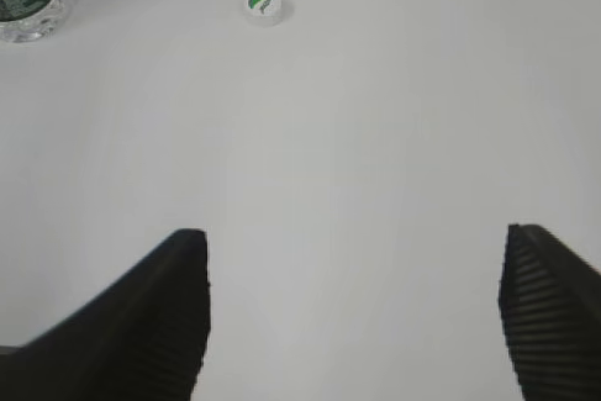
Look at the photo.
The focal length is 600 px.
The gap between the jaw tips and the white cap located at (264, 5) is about 351 mm.
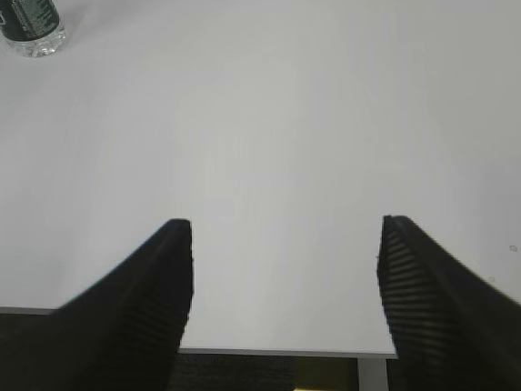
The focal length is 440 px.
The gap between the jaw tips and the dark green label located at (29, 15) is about 393 mm.
